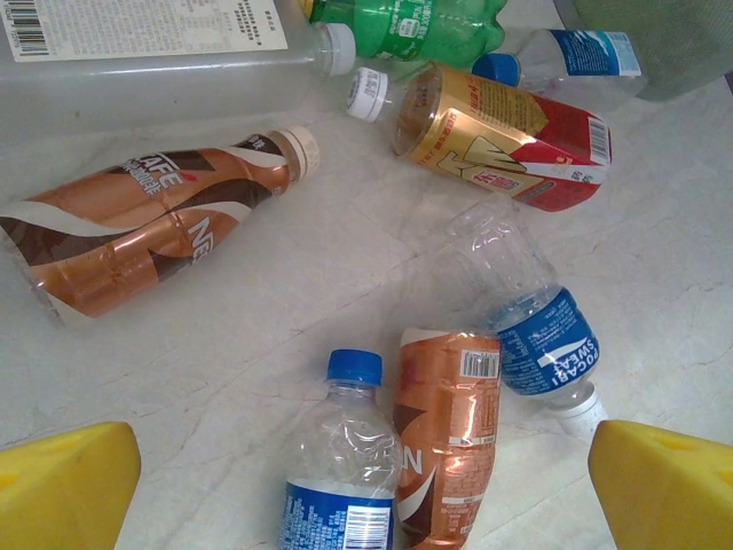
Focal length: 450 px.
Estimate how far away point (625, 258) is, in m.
0.39
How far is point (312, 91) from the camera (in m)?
0.31
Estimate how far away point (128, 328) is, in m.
0.24
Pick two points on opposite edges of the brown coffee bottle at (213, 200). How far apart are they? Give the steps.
Physical size ≈ 15.9 cm
Opposite edges: (23, 270), (317, 162)
Apparent size = sqrt((317 - 23)^2 + (270 - 162)^2) = 313 px
